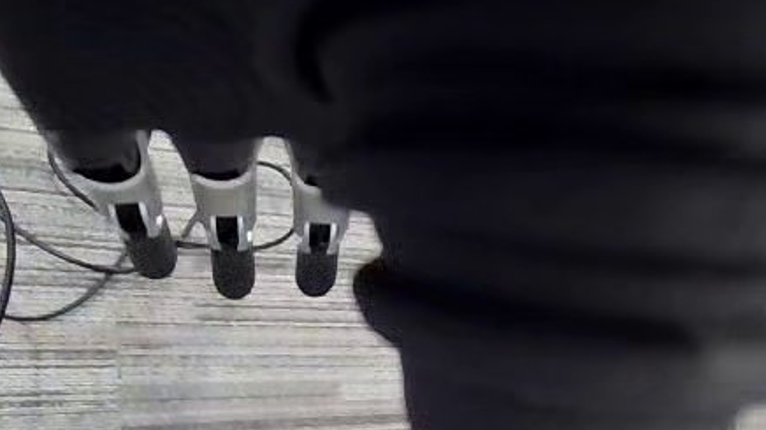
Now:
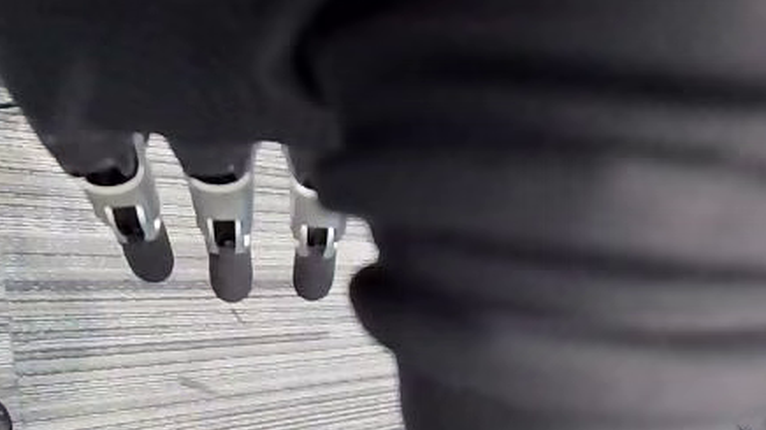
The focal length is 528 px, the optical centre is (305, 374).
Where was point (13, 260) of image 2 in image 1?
[131, 407]
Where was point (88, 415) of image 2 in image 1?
out of view
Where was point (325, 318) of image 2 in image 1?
out of view
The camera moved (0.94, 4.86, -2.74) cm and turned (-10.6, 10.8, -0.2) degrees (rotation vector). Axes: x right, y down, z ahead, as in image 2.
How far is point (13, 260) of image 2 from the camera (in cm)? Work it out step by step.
Same point in image 1: (131, 407)
Lens distortion: small
With the camera's turn undone = (131, 407) rotated by (10.6, -10.8, 0.2) degrees = (10, 306)
Disparity in y = 306 - 260 = 46 px
Pixels from centre = 306 - 374 = -68 px
Depth = (focal length · move down - pixels from centre · move ahead) / disparity = (528 · 4.86 - (-68) · (-2.74)) / 46 = (2566.08 - 186.32) / 46 = 2379.76 / 46 = 51.7 cm
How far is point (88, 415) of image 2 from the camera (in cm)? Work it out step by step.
Same point in image 1: out of view, so can't triangulate
Estimated depth ≈ 56.3 cm
